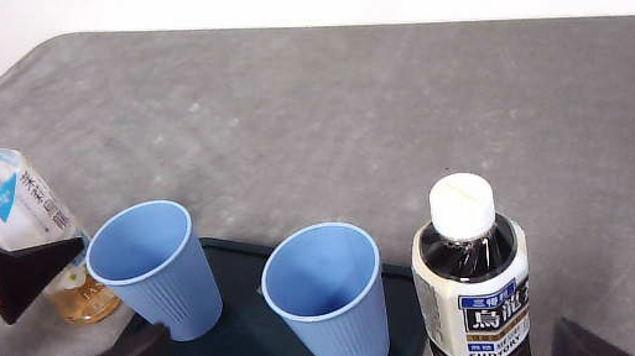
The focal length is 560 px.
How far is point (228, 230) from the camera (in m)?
0.58
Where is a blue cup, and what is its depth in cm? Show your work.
Position in the image: (146, 255)
Endpoints: (125, 209), (177, 340)
Apparent size = √((177 − 125)² + (340 − 209)²) = 141 px
Actual size ≈ 11.9 cm
Depth = focal length × actual size / apparent size = 560 × 11.9 / 141 = 47.3 cm
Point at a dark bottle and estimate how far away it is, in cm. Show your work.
Position in the image: (470, 250)
Endpoints: (421, 304), (526, 300)
Apparent size = √((526 − 421)² + (304 − 300)²) = 105 px
Actual size ≈ 5.5 cm
Depth = focal length × actual size / apparent size = 560 × 5.5 / 105 = 29.3 cm
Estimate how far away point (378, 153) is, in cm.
61.1
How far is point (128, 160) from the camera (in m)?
0.69
